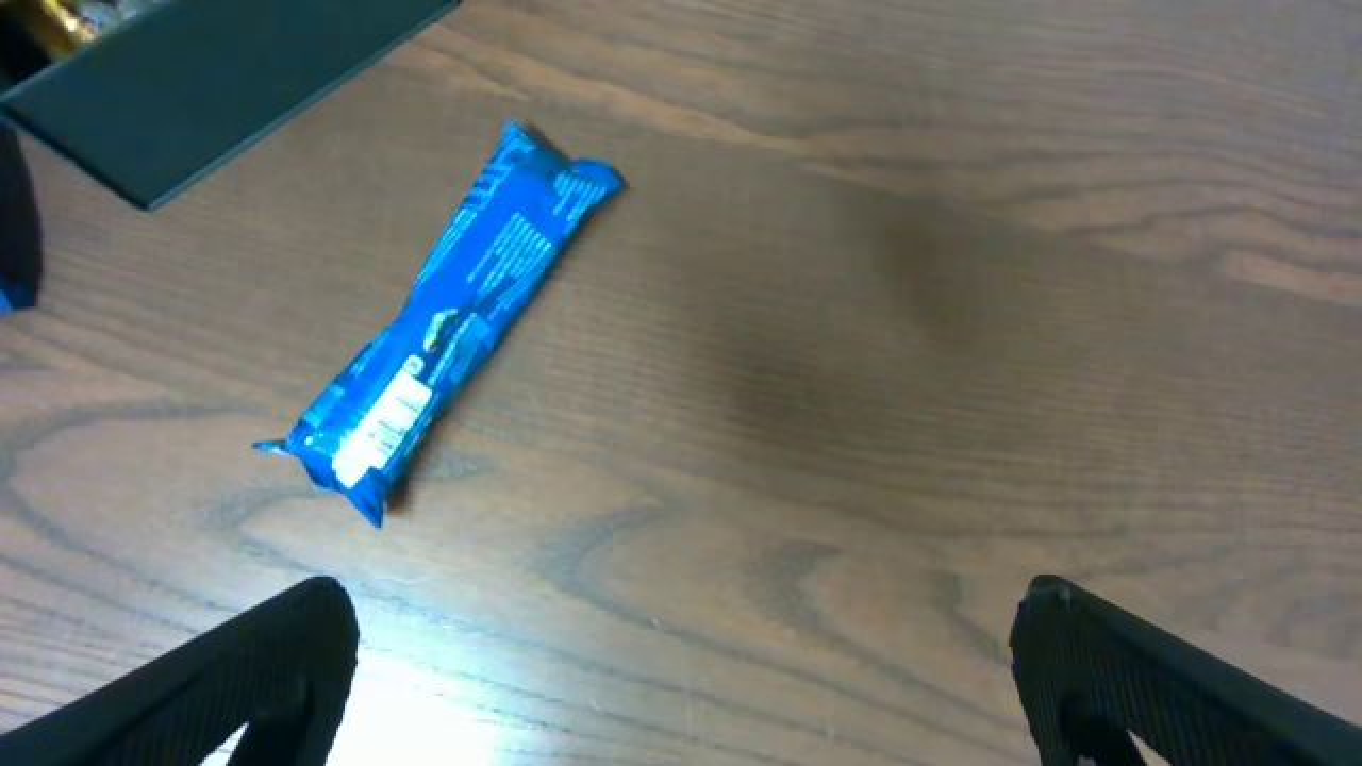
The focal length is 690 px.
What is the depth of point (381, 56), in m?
0.341
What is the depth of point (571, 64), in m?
0.351
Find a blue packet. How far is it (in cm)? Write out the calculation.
Location: (356, 435)
Edges: (319, 484), (556, 152)
Size in pixels = sqrt((556 - 319)^2 + (484 - 152)^2) = 408 px
Physical size: about 16.7 cm
Distance = focal length * physical size / size in pixels = 690 * 16.7 / 408 = 28.2 cm
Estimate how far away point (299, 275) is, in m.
0.314
